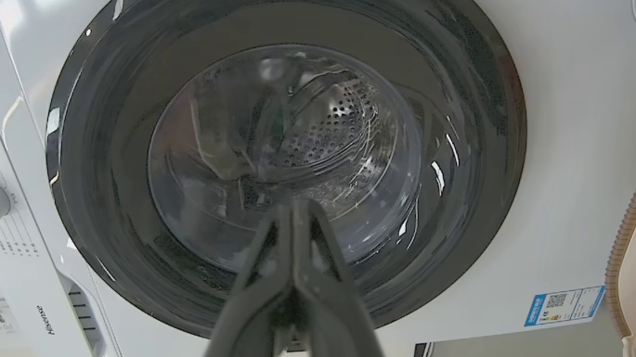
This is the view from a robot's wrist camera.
The camera sees the point at (515, 1) at a depth of 384 millimetres.
From the viewpoint of this photo, the point at (603, 82) is 442 millimetres away.
Between the point at (151, 342) and the point at (234, 103), the one that lies farther from the camera is the point at (151, 342).
Of the point at (300, 82) and the point at (375, 256), the shallower in depth is the point at (300, 82).
In this image, the depth of the point at (591, 142) is roughly 486 millimetres.
The segment joining the point at (603, 82) and the point at (300, 82) has a length of 291 millimetres.
